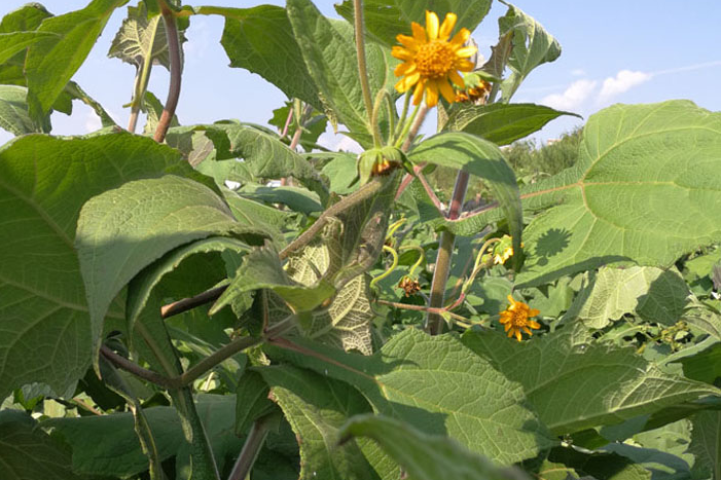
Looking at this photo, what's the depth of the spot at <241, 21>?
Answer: 22.5 in
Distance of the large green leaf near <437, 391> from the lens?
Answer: 18.8 in
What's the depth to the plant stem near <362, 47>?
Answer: 19.2 in
